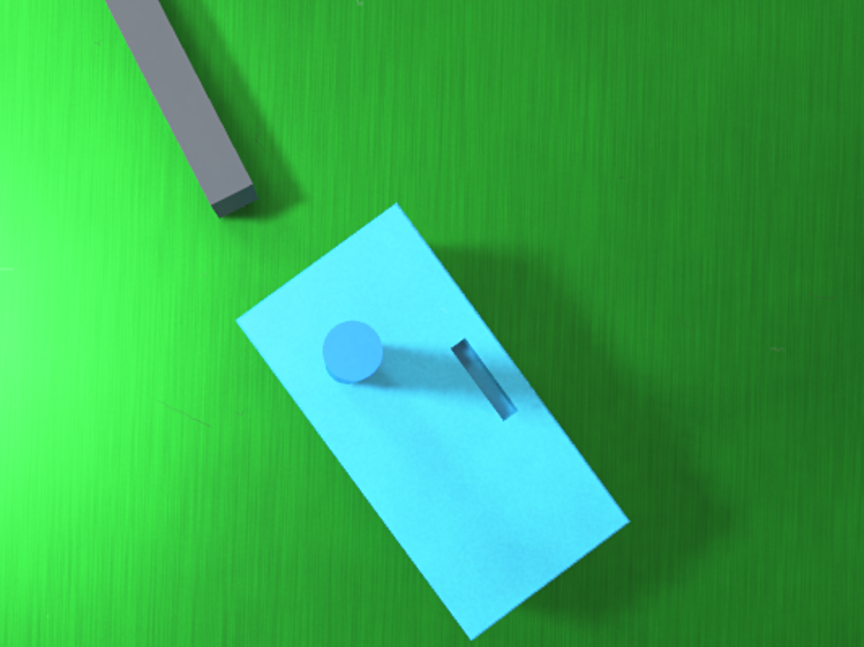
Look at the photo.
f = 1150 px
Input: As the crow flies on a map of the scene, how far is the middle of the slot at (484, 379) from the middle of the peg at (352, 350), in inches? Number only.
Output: 1.2
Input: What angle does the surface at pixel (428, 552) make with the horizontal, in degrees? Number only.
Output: 0
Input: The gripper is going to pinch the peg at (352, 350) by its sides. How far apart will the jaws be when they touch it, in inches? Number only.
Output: 0.4
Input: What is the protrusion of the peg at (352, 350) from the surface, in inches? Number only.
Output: 2.7
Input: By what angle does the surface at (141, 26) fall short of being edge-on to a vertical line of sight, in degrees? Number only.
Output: 90
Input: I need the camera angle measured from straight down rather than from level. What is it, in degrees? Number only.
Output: 6
